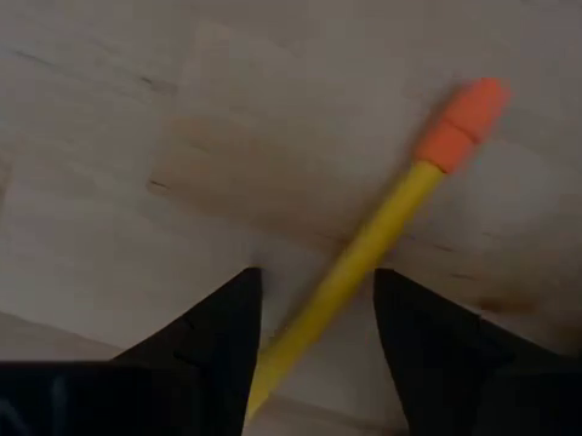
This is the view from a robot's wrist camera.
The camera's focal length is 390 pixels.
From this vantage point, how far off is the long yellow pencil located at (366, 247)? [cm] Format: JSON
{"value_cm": 10.5}
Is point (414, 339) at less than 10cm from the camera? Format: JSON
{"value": true}
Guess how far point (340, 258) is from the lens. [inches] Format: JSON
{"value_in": 4.4}
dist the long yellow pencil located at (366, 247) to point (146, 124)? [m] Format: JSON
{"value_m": 0.066}
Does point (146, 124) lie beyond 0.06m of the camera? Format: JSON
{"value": true}
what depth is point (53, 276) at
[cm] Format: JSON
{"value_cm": 10.8}
